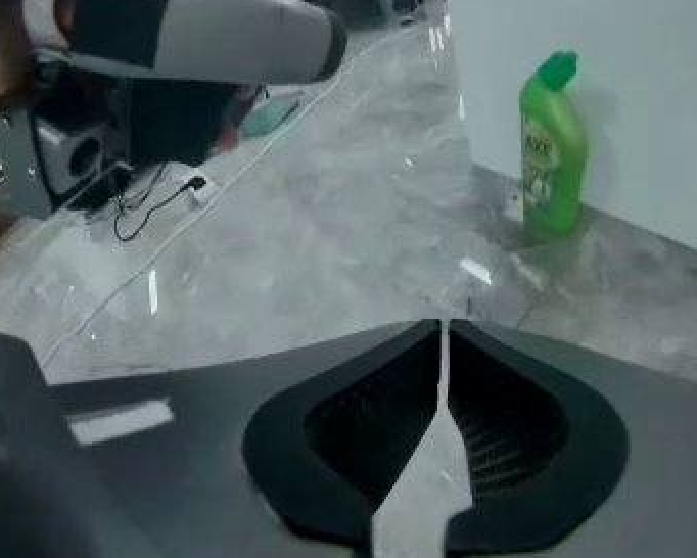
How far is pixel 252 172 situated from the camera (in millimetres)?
672

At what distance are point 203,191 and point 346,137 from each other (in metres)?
0.333

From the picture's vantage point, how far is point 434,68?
71.9 cm

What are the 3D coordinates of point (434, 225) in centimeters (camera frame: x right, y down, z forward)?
(11.0, -6.7, 38.9)

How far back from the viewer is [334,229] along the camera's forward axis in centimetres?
46.0

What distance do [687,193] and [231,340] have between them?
54.6 centimetres

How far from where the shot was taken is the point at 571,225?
29.2 centimetres

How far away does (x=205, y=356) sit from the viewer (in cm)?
41.4

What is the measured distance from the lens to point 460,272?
1.099 ft

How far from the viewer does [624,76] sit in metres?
0.156

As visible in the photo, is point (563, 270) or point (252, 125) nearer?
point (563, 270)

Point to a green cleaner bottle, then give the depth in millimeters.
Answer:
[552, 146], 220 millimeters

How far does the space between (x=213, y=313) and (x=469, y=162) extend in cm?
43.8

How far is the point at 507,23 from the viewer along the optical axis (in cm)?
21.3

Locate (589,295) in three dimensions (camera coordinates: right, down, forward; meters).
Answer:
(0.234, 0.031, 0.253)

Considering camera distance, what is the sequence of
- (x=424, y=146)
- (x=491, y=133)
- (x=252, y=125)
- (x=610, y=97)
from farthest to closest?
(x=252, y=125)
(x=424, y=146)
(x=491, y=133)
(x=610, y=97)

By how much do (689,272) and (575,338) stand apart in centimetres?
15.6

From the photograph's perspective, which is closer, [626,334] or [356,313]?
[626,334]
